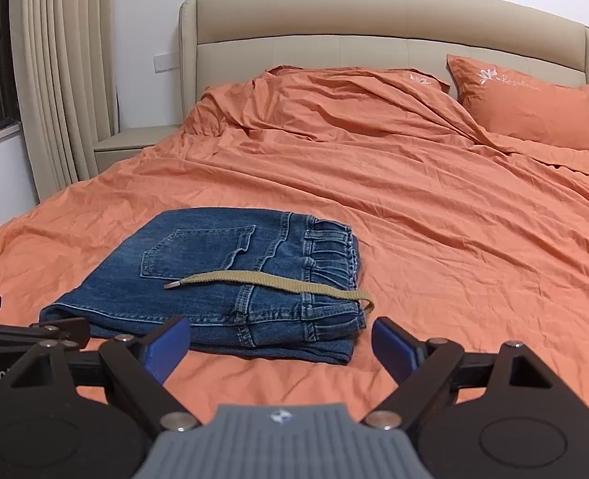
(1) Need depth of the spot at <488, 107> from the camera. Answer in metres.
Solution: 1.062
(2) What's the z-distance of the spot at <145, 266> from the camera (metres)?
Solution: 0.405
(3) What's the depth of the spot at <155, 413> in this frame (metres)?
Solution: 0.057
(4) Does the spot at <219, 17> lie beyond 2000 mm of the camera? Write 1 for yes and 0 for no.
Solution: 0
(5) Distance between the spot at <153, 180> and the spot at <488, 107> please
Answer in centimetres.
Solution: 114.0
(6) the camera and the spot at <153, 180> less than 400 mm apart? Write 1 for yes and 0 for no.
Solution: 0
